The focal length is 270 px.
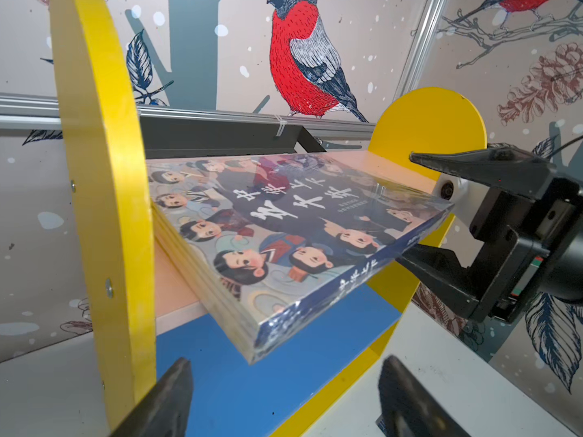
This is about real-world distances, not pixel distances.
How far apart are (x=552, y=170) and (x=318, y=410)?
513mm

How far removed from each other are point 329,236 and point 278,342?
7.4 centimetres

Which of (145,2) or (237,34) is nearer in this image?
(145,2)

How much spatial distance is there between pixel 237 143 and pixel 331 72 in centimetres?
30.2

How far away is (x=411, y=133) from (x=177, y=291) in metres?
0.484

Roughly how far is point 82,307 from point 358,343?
53.3cm

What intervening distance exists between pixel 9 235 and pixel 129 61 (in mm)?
312

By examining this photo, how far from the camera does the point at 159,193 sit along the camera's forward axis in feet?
0.620

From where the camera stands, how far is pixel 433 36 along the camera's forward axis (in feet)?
2.442

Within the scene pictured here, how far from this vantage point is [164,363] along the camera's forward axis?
0.386m

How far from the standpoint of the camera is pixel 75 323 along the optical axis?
53.7cm

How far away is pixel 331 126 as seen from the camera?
0.671m

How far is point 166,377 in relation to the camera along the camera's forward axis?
0.082 meters

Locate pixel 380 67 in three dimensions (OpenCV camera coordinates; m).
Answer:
(0.239, -0.382, 0.737)

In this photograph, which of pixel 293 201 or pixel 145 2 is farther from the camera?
pixel 145 2

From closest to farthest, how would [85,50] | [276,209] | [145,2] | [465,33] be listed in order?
[85,50], [276,209], [145,2], [465,33]

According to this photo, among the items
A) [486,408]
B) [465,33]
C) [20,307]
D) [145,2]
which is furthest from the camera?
[465,33]

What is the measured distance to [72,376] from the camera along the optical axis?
1.552 feet

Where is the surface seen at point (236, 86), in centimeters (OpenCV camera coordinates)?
(-10.8, -24.2, 53.0)

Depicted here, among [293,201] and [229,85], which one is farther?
[229,85]

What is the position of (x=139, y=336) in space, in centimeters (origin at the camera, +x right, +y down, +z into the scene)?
(-7.5, 5.4, 13.3)

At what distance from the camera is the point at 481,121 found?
42.6 cm

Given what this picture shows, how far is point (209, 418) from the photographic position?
1.132ft
